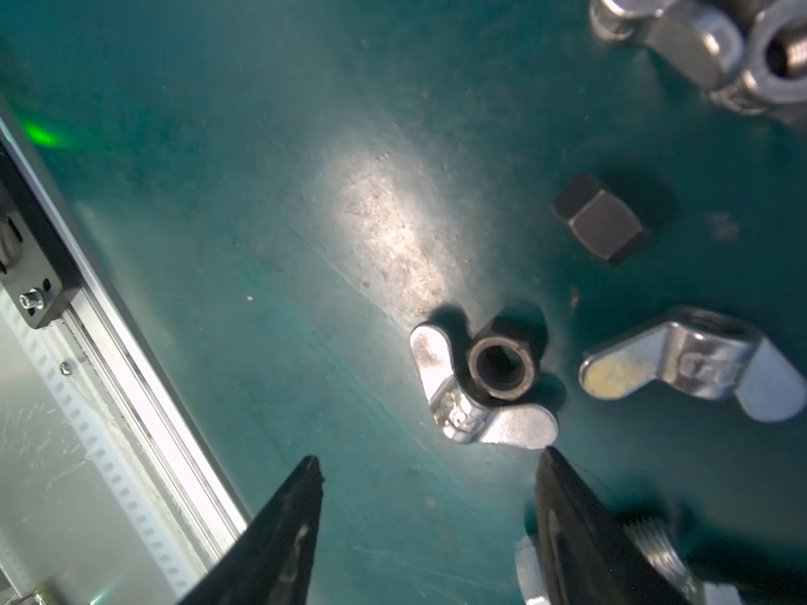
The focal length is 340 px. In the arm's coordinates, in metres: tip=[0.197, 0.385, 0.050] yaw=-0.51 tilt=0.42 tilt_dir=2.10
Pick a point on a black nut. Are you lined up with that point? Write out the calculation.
Black nut: at (499, 367)
Where the gripper would land: (441, 426)
Offset right in the image ≈ 0.017 m
Offset up in the image ≈ 0.021 m
Image right, in the arm's axes = (cos(yaw), sin(yaw)) = (cos(-0.51), sin(-0.51)) = (0.873, -0.488)
Image up, in the arm's axes = (-sin(yaw), cos(yaw)) = (0.488, 0.873)
Move = offset right × image right + offset up × image up = 0.017 × (0.873, -0.488) + 0.021 × (0.488, 0.873) = (0.025, 0.010) m
Target = tip + move = (0.197, 0.385) + (0.025, 0.010) = (0.222, 0.395) m
Distance to move = √(0.025² + 0.010²) = 0.027 m
Lined up (within 0.02 m)? 0.027 ≥ 0.02, so no
